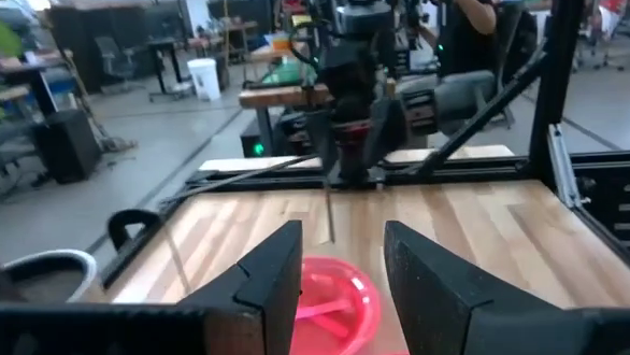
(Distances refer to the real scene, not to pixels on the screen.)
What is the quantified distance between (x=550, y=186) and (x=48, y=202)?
3535 millimetres

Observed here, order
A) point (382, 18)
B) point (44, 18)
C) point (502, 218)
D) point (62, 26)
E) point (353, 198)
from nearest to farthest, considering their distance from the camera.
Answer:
point (382, 18)
point (502, 218)
point (353, 198)
point (44, 18)
point (62, 26)

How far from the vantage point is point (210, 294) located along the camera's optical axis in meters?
0.061

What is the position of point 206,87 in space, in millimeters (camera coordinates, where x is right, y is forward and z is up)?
(-1591, 5121, 1321)

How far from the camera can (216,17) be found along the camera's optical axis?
5.028 m

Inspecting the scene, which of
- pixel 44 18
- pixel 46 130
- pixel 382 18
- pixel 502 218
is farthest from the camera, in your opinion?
pixel 44 18

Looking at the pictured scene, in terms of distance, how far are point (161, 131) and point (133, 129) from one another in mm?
436

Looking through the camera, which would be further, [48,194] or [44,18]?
[44,18]

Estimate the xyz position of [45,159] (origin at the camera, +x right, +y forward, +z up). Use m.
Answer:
(-2.455, 3.151, 0.161)

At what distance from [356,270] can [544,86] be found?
530mm

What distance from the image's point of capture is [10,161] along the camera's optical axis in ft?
11.126

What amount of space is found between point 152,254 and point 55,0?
5.705m

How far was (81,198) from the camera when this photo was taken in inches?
116.25

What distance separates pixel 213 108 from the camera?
5150 mm

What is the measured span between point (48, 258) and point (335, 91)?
0.374 m

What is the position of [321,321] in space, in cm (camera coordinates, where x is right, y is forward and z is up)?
(0.8, 38.9, -16.1)

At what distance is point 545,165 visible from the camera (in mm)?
704

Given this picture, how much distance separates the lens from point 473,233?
22.66 inches

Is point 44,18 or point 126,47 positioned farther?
point 126,47

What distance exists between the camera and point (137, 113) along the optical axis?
515.7cm

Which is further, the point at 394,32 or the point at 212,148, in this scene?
the point at 212,148

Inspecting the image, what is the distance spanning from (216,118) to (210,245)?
4.392 m

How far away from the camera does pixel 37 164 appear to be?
368.9 cm
